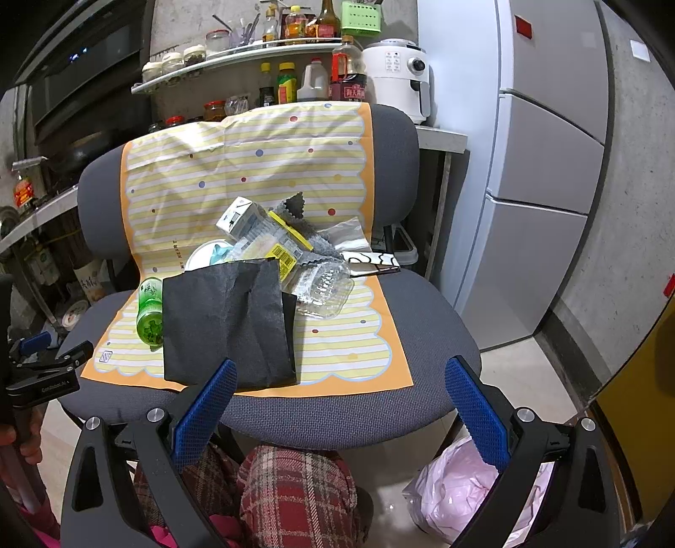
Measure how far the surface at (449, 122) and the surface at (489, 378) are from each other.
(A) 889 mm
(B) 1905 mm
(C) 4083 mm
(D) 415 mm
A
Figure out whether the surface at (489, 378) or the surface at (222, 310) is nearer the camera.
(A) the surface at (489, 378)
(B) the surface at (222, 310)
B
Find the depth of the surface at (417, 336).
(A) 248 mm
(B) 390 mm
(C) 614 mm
B
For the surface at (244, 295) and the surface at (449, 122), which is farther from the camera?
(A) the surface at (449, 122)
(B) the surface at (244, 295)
A
